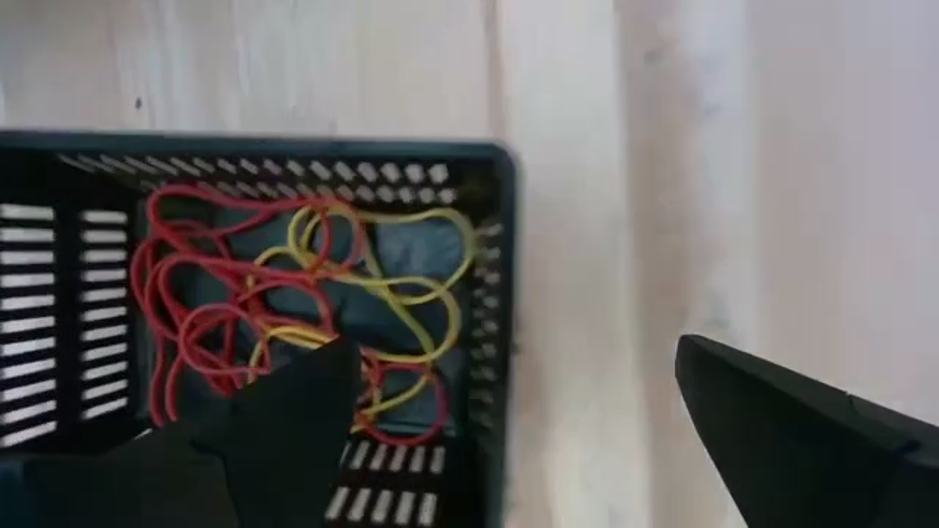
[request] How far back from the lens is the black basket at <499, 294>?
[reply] ~140 mm
